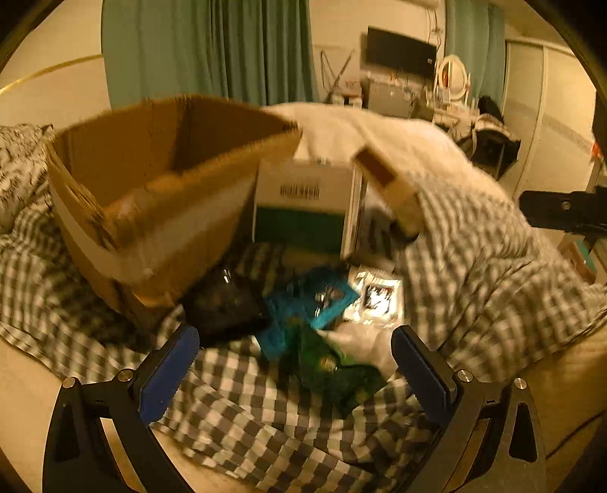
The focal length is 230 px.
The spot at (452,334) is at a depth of 7.0 inches.
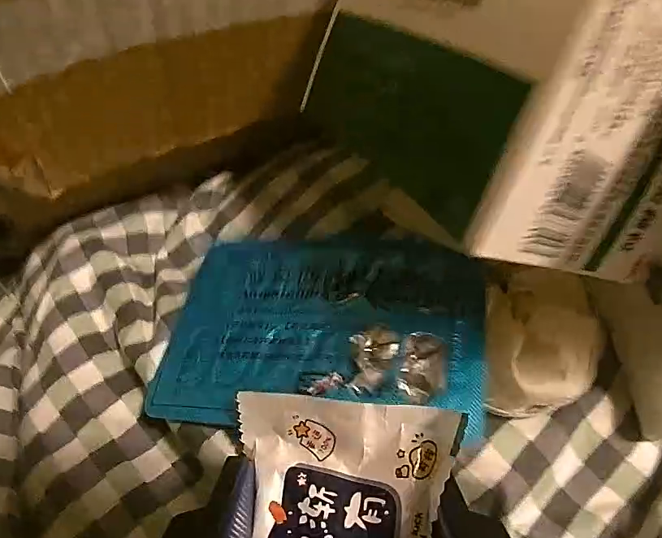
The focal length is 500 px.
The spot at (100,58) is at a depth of 5.5 inches.
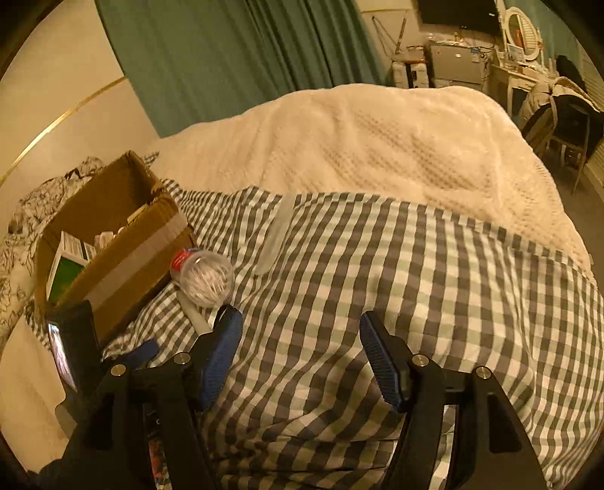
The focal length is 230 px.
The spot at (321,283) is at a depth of 6.8 inches.
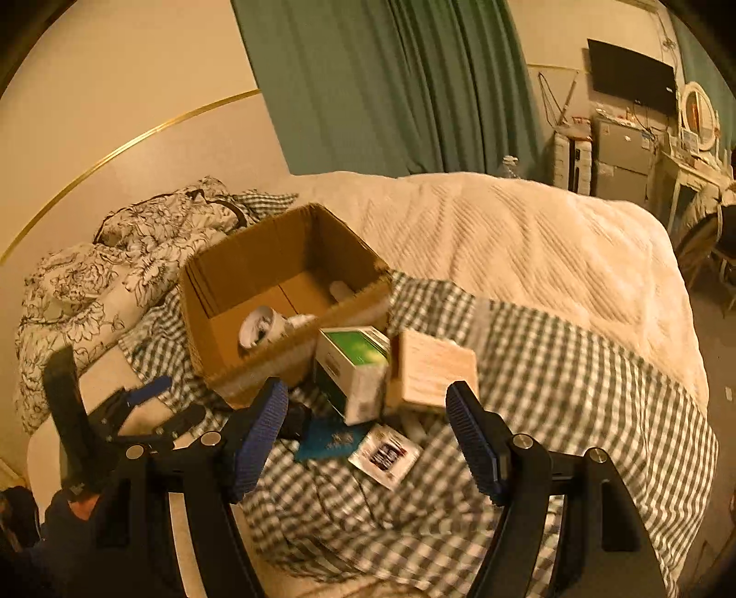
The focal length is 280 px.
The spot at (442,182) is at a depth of 26.4 inches.
